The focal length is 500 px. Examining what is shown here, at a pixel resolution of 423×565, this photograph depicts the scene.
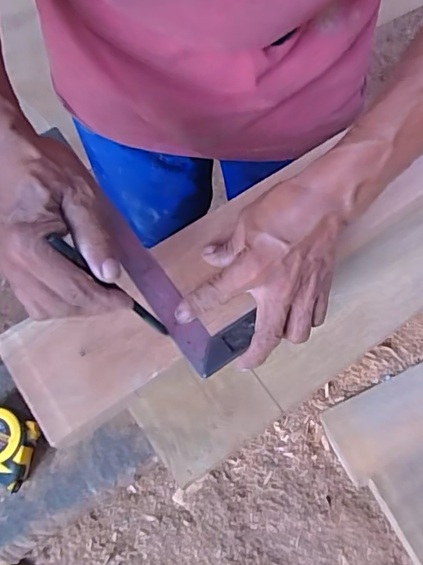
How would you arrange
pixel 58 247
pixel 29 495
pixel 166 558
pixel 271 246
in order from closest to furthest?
pixel 58 247
pixel 271 246
pixel 29 495
pixel 166 558

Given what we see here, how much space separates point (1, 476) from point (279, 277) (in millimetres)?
315

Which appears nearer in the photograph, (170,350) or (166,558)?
(170,350)

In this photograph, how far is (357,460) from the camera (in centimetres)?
58.0

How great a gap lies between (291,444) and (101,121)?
45.4cm

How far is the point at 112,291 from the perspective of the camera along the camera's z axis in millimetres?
365

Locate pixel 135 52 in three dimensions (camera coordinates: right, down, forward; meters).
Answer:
(-0.069, -0.210, 0.464)

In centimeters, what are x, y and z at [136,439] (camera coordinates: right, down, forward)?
(-7.5, 15.8, 50.1)

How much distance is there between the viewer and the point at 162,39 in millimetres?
414

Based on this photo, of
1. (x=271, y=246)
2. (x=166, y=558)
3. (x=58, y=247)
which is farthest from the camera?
(x=166, y=558)

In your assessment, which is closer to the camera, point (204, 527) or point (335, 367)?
point (335, 367)

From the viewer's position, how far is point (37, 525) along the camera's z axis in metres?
0.476

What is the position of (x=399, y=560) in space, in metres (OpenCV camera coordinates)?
(0.221, 0.325, 0.563)

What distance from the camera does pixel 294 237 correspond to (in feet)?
1.266

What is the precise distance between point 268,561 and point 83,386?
0.335 metres

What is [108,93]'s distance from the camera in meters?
0.537

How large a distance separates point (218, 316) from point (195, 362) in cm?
4.6

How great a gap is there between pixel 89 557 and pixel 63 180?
469 millimetres

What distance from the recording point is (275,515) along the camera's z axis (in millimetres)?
595

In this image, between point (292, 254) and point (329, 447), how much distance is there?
0.342 m

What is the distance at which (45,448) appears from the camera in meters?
0.501

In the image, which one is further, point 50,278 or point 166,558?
point 166,558

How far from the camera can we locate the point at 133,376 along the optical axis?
1.381 ft
